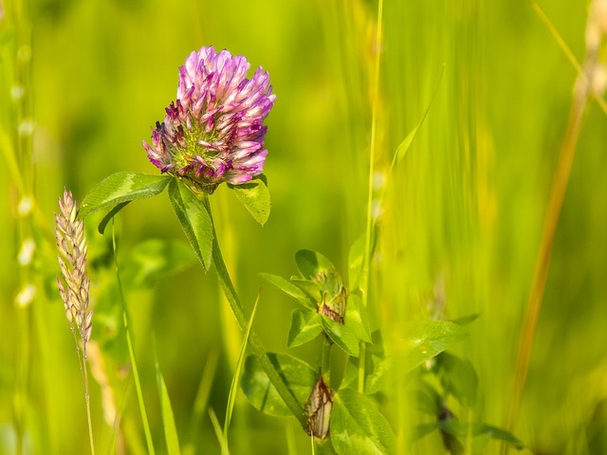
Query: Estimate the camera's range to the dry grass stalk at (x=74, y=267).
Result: 10.3 in
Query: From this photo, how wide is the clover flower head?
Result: 0.8 in
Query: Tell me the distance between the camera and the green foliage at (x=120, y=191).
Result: 10.1 in
